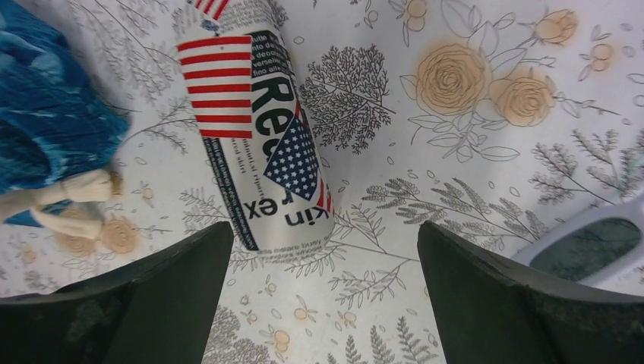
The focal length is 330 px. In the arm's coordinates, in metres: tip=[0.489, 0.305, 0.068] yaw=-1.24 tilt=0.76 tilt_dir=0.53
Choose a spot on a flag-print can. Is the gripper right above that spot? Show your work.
Flag-print can: at (258, 129)
Going straight down, the gripper lands at: (335, 210)
Offset right in the picture ≈ -0.037 m
Offset up in the picture ≈ 0.044 m
Picture right, in the arm's axes = (cos(yaw), sin(yaw)) = (cos(-1.24), sin(-1.24)) = (0.325, -0.946)
Picture up, in the arm's axes = (-sin(yaw), cos(yaw)) = (0.946, 0.325)
Move = offset right × picture right + offset up × picture up = -0.037 × (0.325, -0.946) + 0.044 × (0.946, 0.325) = (0.030, 0.049) m
Goal = tip + move = (0.489, 0.305) + (0.030, 0.049) = (0.519, 0.354) m
Length of the move = √(0.030² + 0.049²) = 0.057 m
Lined up (within 0.02 m)? 0.057 ≥ 0.02, so no
